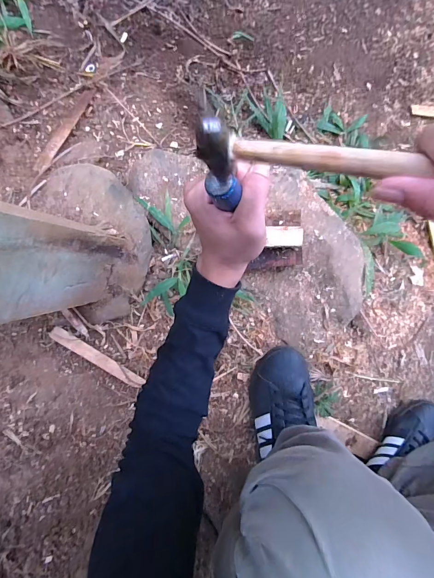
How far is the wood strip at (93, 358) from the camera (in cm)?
51.3
